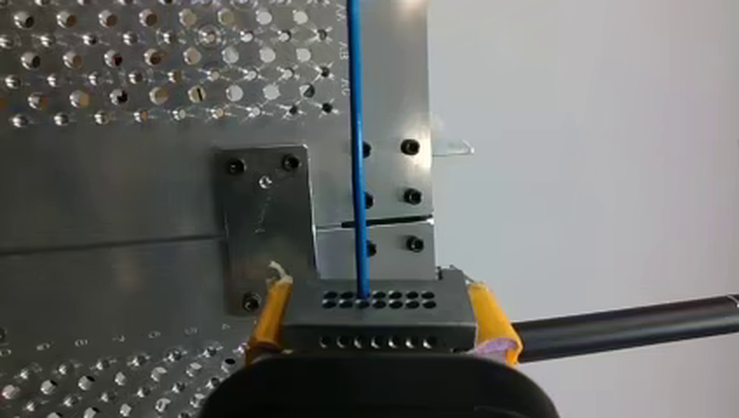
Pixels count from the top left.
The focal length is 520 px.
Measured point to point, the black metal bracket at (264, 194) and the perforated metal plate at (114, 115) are 89 millimeters apart.
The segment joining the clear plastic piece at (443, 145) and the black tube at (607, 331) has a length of 198 millimeters.
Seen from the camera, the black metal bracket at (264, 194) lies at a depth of 301 millimeters.
